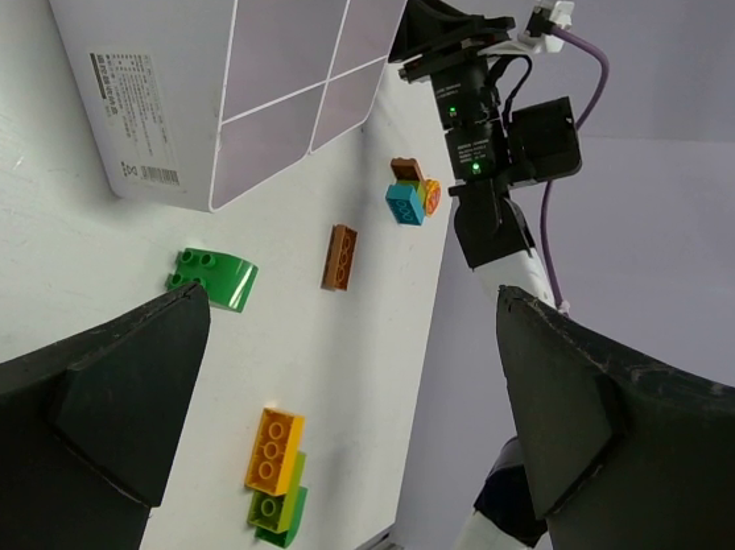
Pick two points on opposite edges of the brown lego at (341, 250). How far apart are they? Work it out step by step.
Real size: about 6.3 cm
Edges: (334, 289), (346, 226)
Size in the image = sqrt((346 - 334)^2 + (289 - 226)^2) = 64 px
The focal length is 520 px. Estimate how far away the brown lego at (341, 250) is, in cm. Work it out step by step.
Distance = focal length * real size / size in the image = 520 * 6.3 / 64 = 51.2 cm
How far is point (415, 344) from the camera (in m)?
0.807
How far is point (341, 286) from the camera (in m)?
0.529
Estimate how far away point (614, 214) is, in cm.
87.1
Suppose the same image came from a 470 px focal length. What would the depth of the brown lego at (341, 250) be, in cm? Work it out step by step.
Distance = focal length * real size / size in the image = 470 * 6.3 / 64 = 46.3 cm
